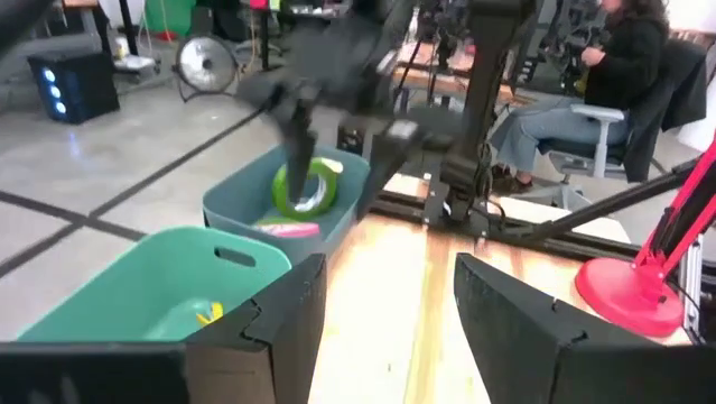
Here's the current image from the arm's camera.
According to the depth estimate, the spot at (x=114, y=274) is 0.392 m from the camera.
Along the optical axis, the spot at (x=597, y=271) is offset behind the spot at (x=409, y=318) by 0.088 m.
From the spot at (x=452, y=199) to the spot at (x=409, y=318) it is 0.263 m.
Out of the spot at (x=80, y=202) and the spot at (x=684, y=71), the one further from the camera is the spot at (x=80, y=202).
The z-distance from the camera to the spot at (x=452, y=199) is 0.687 m.
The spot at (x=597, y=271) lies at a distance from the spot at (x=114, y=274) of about 0.703 m.
